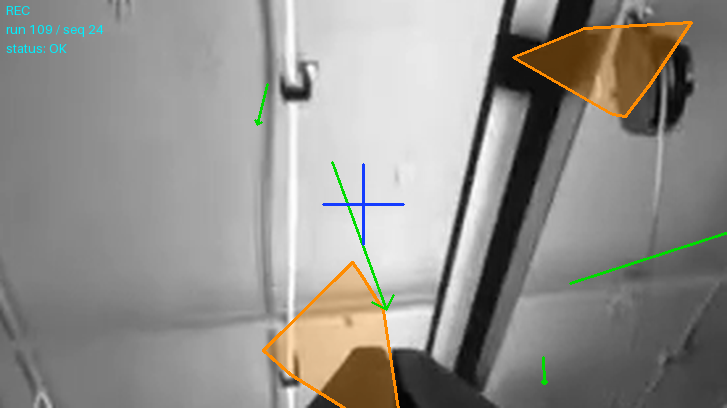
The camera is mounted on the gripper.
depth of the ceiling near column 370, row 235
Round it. approx. 284 cm
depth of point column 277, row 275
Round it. approx. 295 cm
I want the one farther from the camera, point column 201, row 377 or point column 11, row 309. point column 201, row 377
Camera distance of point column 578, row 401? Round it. approx. 408 cm
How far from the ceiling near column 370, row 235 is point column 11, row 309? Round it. approx. 129 cm
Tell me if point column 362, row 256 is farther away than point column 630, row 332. no
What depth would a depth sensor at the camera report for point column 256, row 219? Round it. approx. 271 cm
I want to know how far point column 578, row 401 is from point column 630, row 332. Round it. approx. 54 cm
